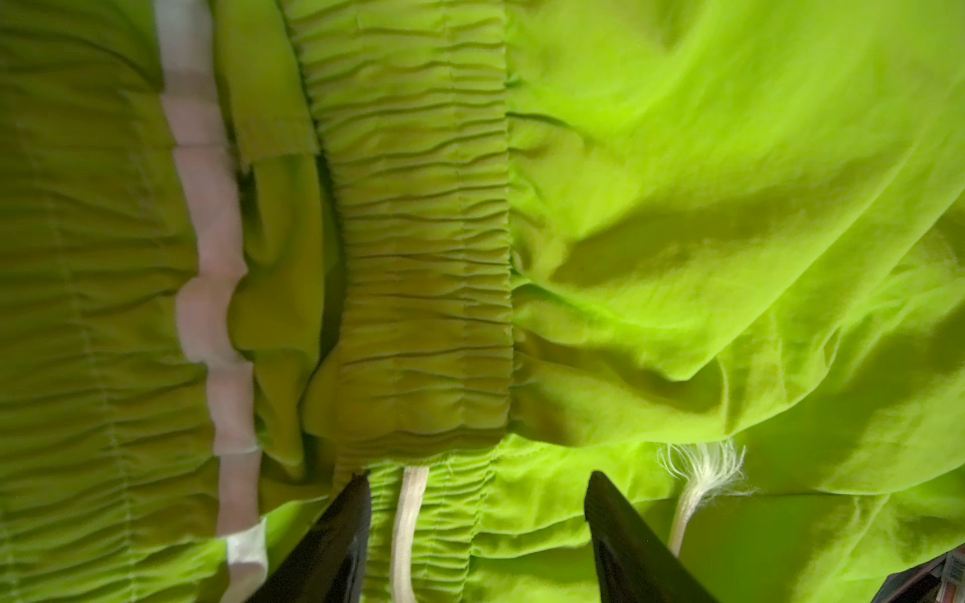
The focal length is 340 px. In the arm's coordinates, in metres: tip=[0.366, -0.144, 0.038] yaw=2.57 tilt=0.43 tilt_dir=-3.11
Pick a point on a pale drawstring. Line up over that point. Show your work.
Pale drawstring: pixel (417, 474)
Where the gripper would land: (466, 475)
Offset right in the picture ≈ -0.015 m
Offset up in the picture ≈ 0.006 m
Picture right, in the arm's axes = (cos(yaw), sin(yaw)) = (cos(2.57), sin(2.57)) = (-0.841, 0.541)
Picture up, in the arm's axes = (-sin(yaw), cos(yaw)) = (-0.541, -0.841)
Move = offset right · picture right + offset up · picture up = -0.015 · (-0.841, 0.541) + 0.006 · (-0.541, -0.841) = (0.009, -0.013) m
New position = tip + move = (0.366, -0.144) + (0.009, -0.013) = (0.375, -0.157) m
Distance to move = √(0.009² + (-0.013)²) = 0.016 m
Lined up already (within 0.02 m)? 0.016 < 0.02, so yes
